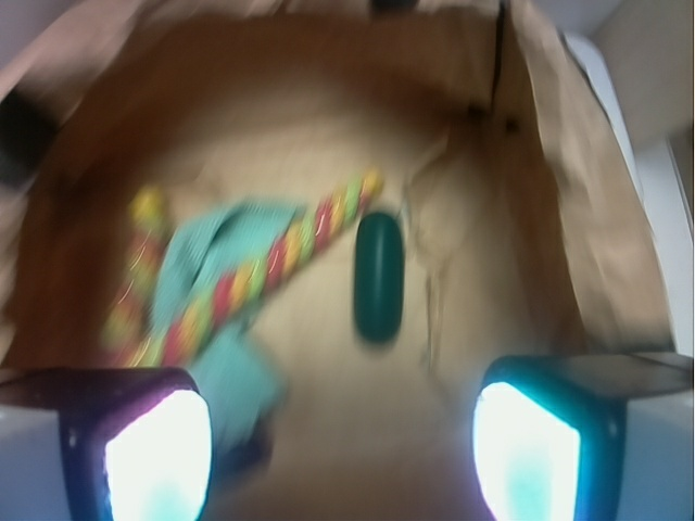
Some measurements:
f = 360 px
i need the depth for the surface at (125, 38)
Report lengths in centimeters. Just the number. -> 12.1
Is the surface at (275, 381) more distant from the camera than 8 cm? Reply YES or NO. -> YES
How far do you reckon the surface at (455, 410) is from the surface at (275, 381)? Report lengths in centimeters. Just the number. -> 9.5
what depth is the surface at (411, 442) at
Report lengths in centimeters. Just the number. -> 18.2
